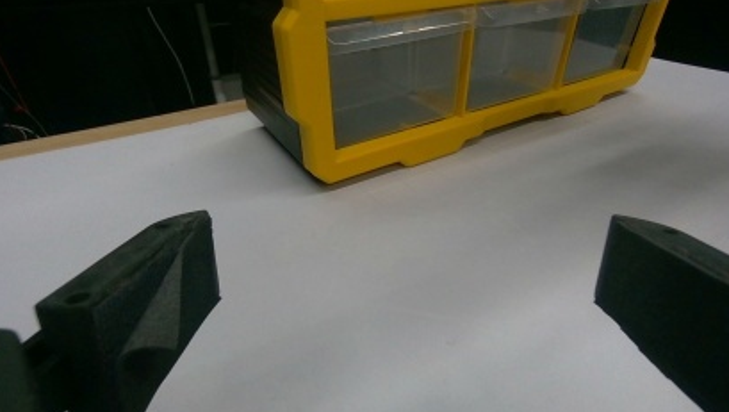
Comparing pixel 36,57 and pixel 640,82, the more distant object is pixel 36,57.
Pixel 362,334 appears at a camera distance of 177mm.
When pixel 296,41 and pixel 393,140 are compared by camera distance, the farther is pixel 393,140.
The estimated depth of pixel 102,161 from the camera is 330mm.
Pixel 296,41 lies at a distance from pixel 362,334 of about 156mm.
